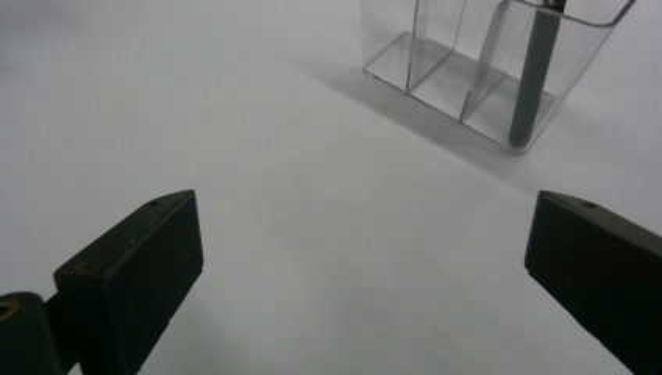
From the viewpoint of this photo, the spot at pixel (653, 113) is 20.8 cm away.
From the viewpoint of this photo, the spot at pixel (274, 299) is 17.7 cm away.
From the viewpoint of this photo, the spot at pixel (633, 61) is 23.0 cm away.
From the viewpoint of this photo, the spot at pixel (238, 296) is 18.0 cm away.
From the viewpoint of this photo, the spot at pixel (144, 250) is 6.7 cm away.
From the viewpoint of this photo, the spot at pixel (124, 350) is 6.1 cm away.
